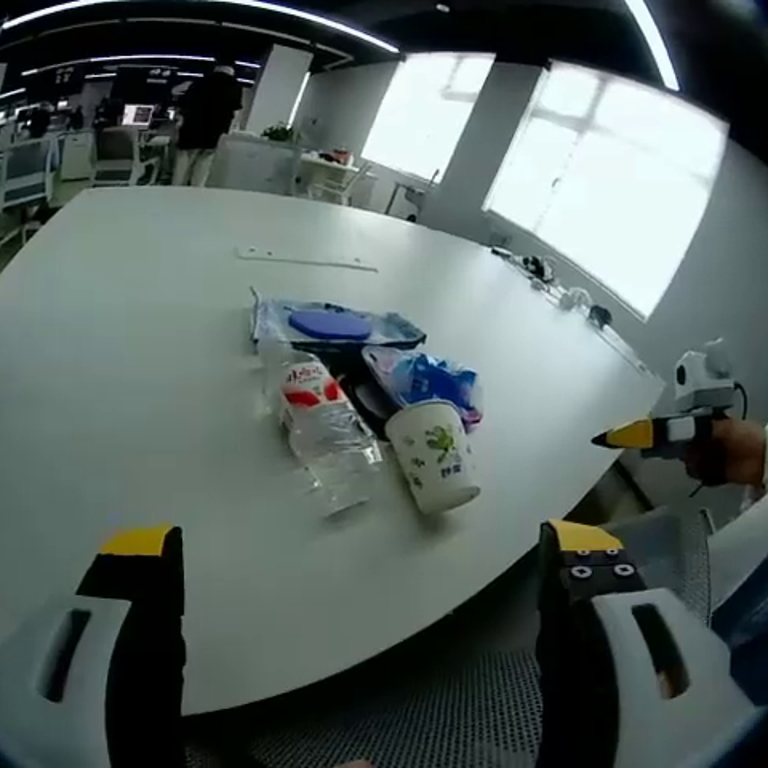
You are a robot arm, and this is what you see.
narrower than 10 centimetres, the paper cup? yes
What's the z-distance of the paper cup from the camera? About 27.0 centimetres.
